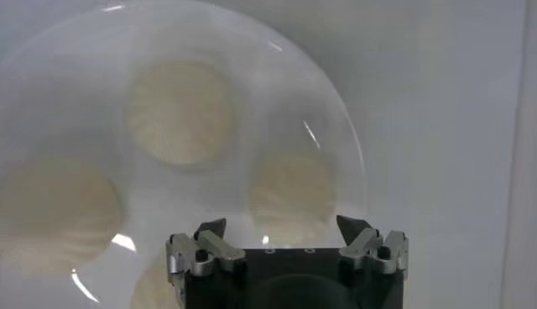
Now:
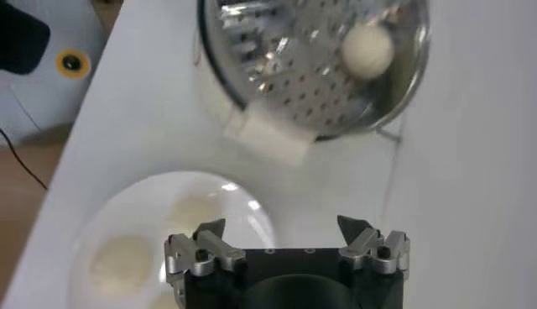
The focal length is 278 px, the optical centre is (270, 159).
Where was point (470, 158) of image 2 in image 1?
out of view
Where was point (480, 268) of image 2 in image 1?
out of view
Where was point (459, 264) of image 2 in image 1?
out of view
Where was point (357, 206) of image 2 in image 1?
[478, 50]
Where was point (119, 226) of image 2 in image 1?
[33, 141]
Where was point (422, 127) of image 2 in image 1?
out of view
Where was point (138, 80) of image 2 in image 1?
out of view
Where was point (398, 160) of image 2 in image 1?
out of view
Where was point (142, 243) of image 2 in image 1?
[91, 167]
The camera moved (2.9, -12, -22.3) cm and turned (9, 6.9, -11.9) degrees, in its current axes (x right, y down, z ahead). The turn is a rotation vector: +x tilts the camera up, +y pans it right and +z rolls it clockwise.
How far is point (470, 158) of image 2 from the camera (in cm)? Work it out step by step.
Same point in image 1: out of view, so can't triangulate
Depth ≈ 47.1 cm
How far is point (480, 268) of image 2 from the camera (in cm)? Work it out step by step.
Same point in image 1: out of view, so can't triangulate
Depth ≈ 40.2 cm
